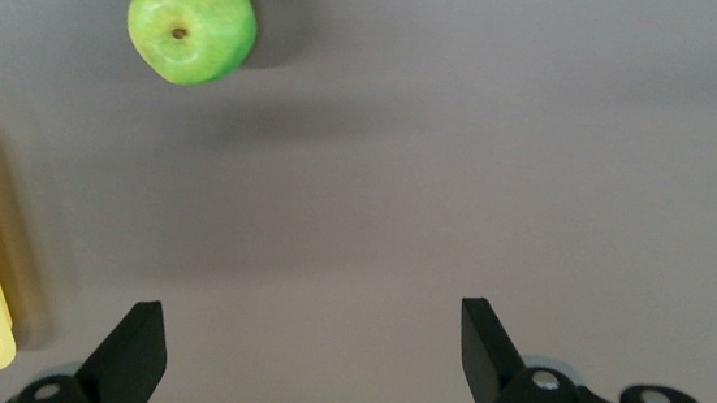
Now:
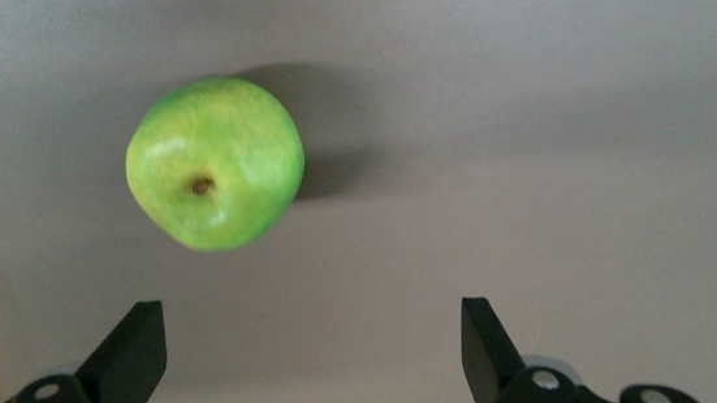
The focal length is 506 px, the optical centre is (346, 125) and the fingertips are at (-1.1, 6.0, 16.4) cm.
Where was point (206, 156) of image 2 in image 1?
[182, 8]
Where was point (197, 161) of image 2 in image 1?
[175, 13]
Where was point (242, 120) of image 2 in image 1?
out of view
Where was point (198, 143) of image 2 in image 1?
[176, 0]
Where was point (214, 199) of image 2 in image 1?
[187, 42]
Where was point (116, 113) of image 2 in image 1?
out of view
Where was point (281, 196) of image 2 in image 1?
[235, 43]
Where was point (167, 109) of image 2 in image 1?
out of view
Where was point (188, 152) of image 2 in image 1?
[169, 6]
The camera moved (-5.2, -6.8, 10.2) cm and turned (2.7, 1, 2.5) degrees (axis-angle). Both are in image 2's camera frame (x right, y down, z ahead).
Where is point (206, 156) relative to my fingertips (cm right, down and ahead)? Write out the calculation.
Same point in image 1: (182, 8)
Lens distortion: small
Corrected for the turn = (182, 8) rotated by (-2.7, -1, -2.5) degrees = (169, 40)
Disparity in y = 40 − 156 = -116 px
Pixels from centre = 40 − 125 = -85 px
Depth = (focal length × move down − pixels from centre × move ahead) / disparity = (506 × (-6.8) − (-85) × 10.2) / (-116) = (-3440.8 − (-867)) / (-116) = -2573.8 / (-116) = 22.2 cm
Right of the camera = (x − centre x) × depth / focal length = (206 − 346) × 22.2 / 506 = -6.1 cm
Down from the camera = (y − centre y) × depth / focal length = (156 − 125) × 22.2 / 506 = 1.4 cm
Offset = (right, down, depth) − fingertips = (-6.1, 1.4, 22.2) − (-1.1, 6.0, 16.4) = (-5.0, -4.6, 5.8) cm
If I closed now, would that point be between the fingertips? no
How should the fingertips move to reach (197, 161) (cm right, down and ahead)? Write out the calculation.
Same point in image 1: (175, 13)
Lens distortion: small
Corrected for the turn = (175, 13) rotated by (-2.7, -1, -2.5) degrees = (162, 45)
Disparity in y = 45 − 161 = -116 px
Pixels from centre = 45 − 125 = -80 px
Depth = (focal length × move down − pixels from centre × move ahead) / disparity = (506 × (-6.8) − (-80) × 10.2) / (-116) = (-3440.8 − (-816)) / (-116) = -2624.8 / (-116) = 22.6 cm
Right of the camera = (x − centre x) × depth / focal length = (197 − 346) × 22.6 / 506 = -6.7 cm
Down from the camera = (y − centre y) × depth / focal length = (161 − 125) × 22.6 / 506 = 1.6 cm
Offset = (right, down, depth) − fingertips = (-6.7, 1.6, 22.6) − (-1.1, 6.0, 16.4) = (-5.6, -4.4, 6.2) cm
If I closed now, would that point be between the fingertips? no
